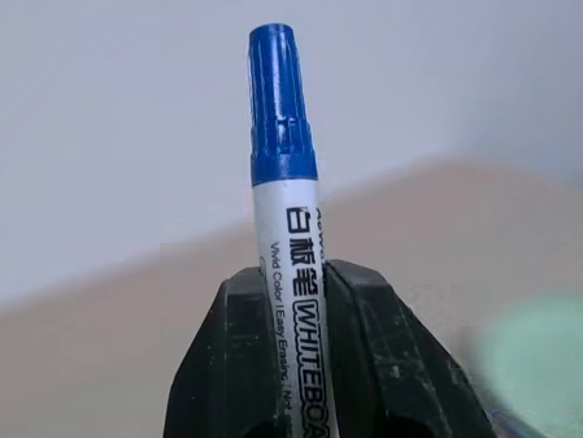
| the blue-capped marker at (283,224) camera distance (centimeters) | 9.4 |
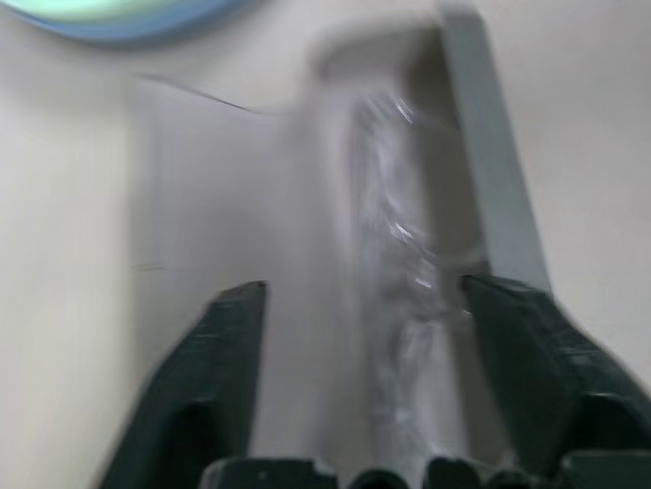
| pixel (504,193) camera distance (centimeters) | 11.8 |
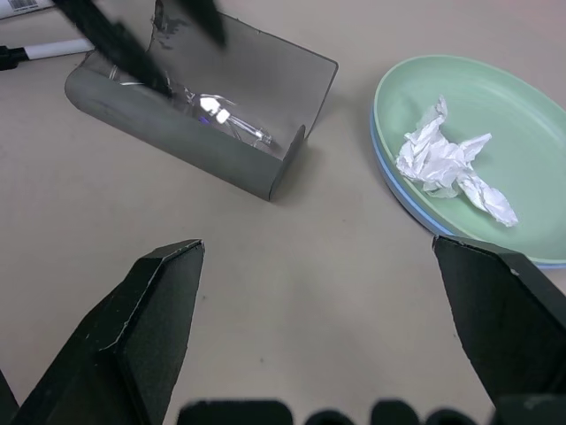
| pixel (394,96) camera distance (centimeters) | 22.7 |
